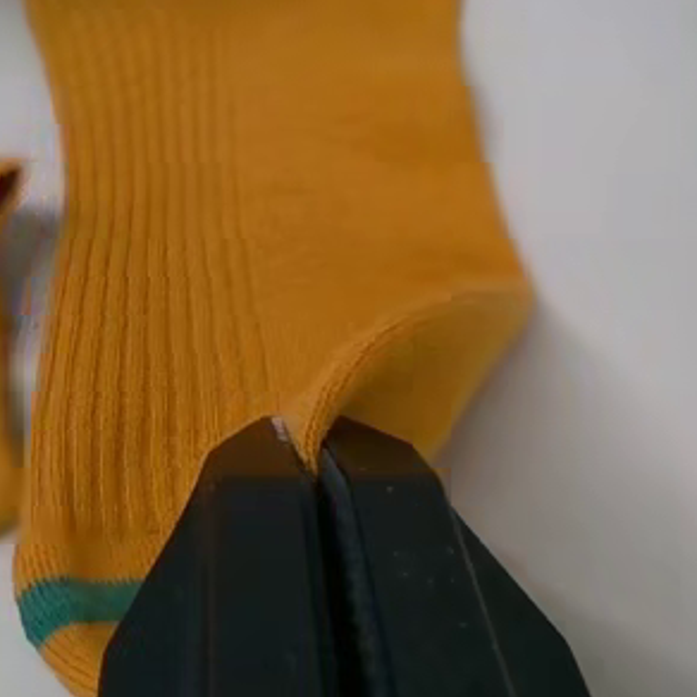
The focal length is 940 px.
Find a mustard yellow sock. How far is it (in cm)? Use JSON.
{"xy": [287, 247], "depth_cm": 15.7}
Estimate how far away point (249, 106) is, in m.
0.18
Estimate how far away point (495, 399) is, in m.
0.14
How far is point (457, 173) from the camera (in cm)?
16.1
